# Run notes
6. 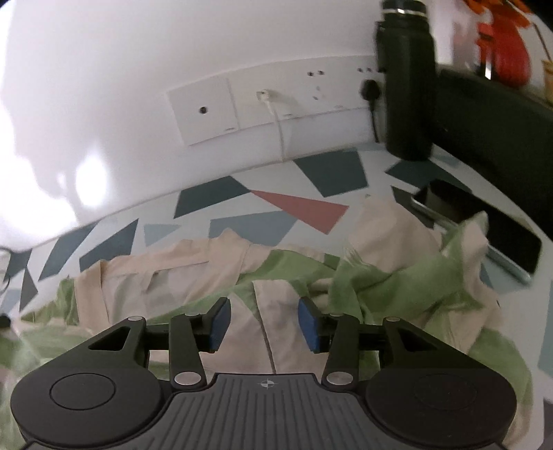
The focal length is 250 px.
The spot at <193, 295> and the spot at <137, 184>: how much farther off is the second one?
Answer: 6.2 in behind.
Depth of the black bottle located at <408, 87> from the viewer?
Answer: The depth is 10.9 in.
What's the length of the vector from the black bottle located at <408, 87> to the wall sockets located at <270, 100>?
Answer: Close to 8.1 in.
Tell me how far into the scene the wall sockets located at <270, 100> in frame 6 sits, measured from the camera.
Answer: Roughly 13.5 in.
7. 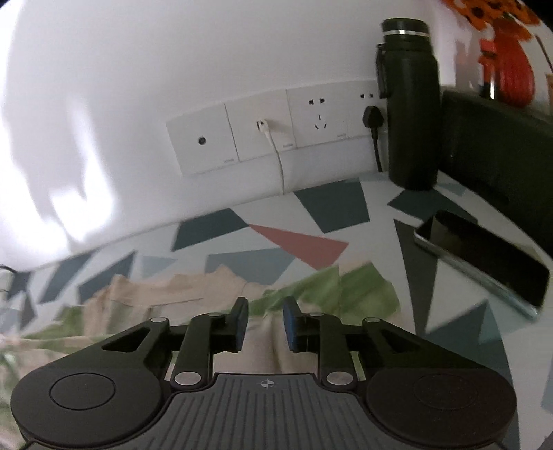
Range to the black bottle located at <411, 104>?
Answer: It's roughly 10.8 in from the lens.
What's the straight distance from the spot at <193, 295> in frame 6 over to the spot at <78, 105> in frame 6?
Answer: I'd say 13.3 in.
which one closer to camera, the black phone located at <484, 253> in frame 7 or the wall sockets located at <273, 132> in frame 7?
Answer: The black phone, I think.
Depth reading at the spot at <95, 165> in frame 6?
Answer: Approximately 13.4 in.
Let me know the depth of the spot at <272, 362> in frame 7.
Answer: Roughly 5.7 in from the viewpoint.
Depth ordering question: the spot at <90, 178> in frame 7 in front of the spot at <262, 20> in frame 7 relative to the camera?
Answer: no
